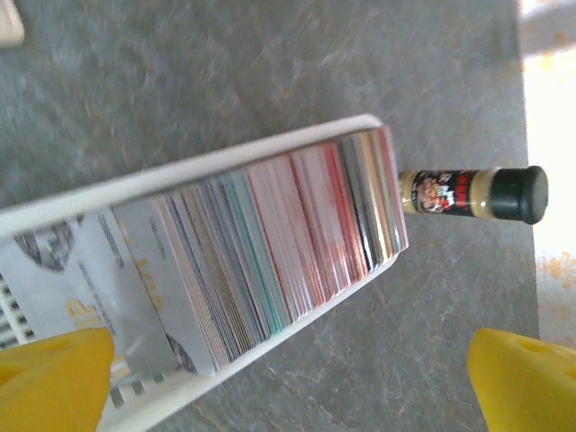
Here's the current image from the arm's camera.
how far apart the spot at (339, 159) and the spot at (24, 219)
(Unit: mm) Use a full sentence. Measured point to point, the spot at (339, 159) and the spot at (24, 219) are 145 mm apart.
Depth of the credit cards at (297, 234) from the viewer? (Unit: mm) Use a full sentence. In this image, the depth of the credit cards at (297, 234) is roughly 182 mm.
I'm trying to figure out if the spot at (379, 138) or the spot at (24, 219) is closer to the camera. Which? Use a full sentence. Depth-wise, of the spot at (379, 138) and the spot at (24, 219), the nearer is the spot at (24, 219).
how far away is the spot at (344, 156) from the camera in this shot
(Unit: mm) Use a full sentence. The camera sees the spot at (344, 156) at a depth of 198 mm.
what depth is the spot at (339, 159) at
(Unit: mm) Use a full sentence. The spot at (339, 159) appears at a camera distance of 196 mm.
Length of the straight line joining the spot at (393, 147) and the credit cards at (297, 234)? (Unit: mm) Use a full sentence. Taking depth into account, the spot at (393, 147) and the credit cards at (297, 234) are 164 mm apart.
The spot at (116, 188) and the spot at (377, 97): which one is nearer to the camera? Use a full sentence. Looking at the spot at (116, 188) and the spot at (377, 97), what sits nearer the lens is the spot at (116, 188).
